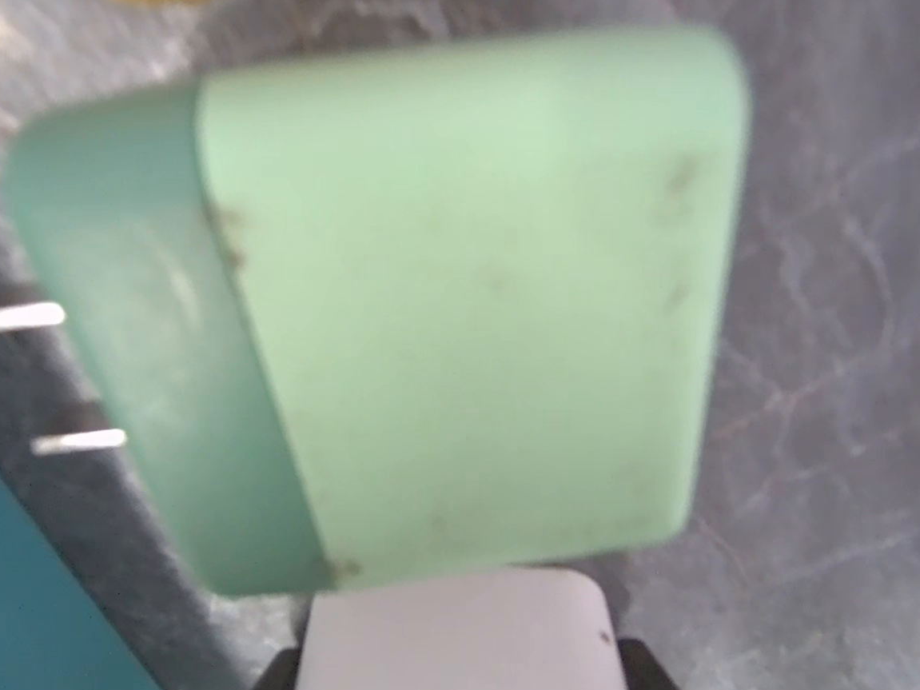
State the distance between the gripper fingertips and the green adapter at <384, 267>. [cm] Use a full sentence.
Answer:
From the end effector fingertips to the green adapter at <384, 267> it is 8.4 cm.
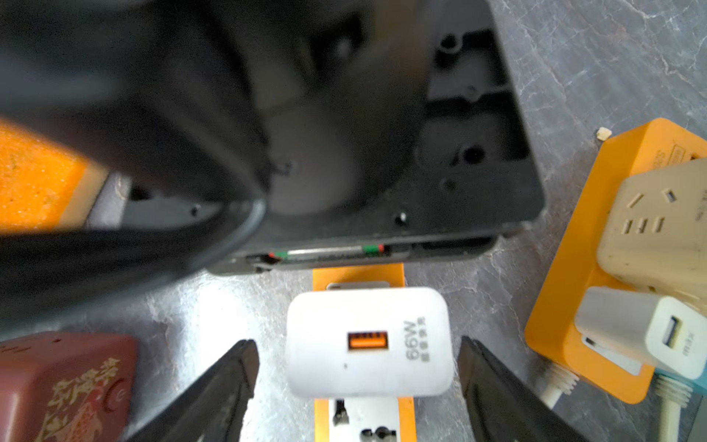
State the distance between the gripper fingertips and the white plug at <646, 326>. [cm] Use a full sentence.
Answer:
From the end effector fingertips to the white plug at <646, 326> it is 11.8 cm.
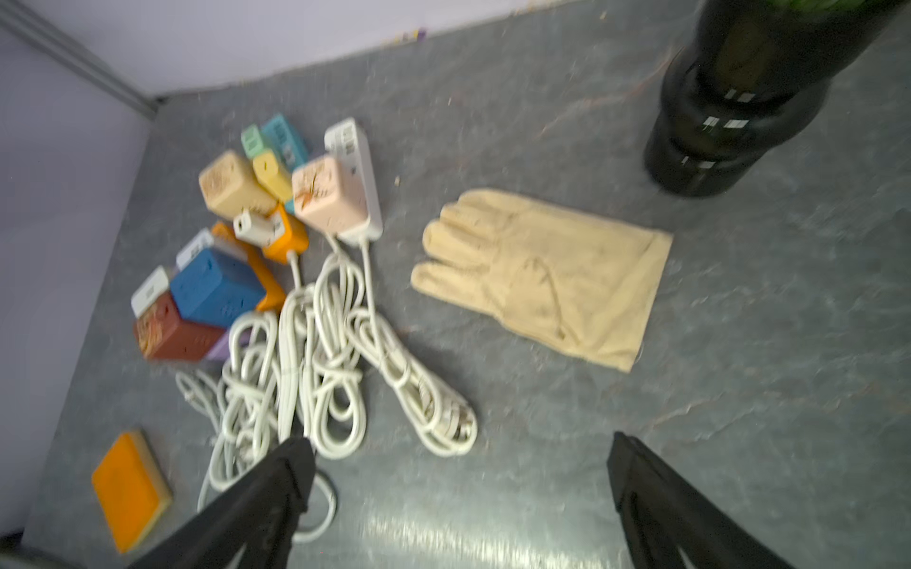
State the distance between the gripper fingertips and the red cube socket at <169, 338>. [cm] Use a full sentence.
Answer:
From the end effector fingertips to the red cube socket at <169, 338> it is 39.4 cm.
